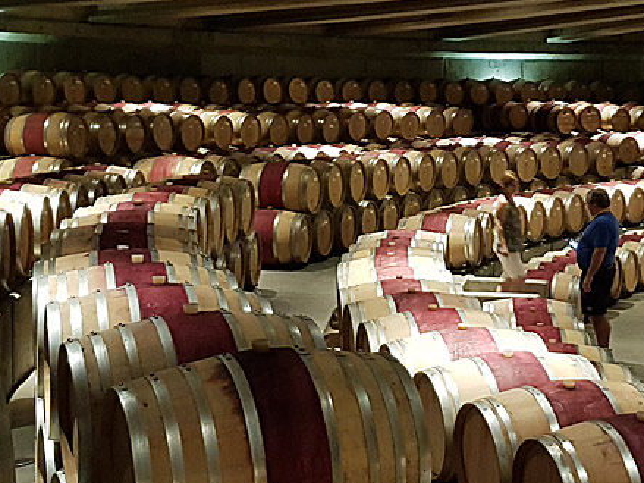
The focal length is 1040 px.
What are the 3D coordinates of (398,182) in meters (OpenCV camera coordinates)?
(1.07, -0.82, 14.41)

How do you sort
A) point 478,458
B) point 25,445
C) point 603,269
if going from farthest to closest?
1. point 603,269
2. point 25,445
3. point 478,458

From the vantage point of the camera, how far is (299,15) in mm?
15139

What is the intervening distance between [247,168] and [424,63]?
6991mm

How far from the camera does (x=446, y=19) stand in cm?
1554

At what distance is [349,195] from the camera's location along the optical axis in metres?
13.6

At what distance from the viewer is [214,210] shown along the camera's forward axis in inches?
377

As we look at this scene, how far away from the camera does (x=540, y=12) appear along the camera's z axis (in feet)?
48.0

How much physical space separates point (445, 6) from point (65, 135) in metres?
5.39

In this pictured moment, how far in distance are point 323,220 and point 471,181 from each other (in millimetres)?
3242

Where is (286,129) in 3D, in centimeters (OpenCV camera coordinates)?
(-50, -161, 1491)

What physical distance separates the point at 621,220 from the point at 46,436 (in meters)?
13.0

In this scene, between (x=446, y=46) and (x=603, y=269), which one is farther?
(x=446, y=46)

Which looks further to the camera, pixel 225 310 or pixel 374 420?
pixel 225 310

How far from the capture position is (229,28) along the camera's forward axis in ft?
53.3

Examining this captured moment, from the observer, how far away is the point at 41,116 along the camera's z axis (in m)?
11.7

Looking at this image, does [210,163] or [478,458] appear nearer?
[478,458]

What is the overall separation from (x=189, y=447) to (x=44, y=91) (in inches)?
406

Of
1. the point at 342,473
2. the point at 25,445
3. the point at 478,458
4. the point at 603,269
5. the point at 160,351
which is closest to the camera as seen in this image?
the point at 342,473

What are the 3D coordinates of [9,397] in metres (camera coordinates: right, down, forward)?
(-2.20, 1.09, 7.47)

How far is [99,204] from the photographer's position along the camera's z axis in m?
8.35

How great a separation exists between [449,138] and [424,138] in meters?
0.55

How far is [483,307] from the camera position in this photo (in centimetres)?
803
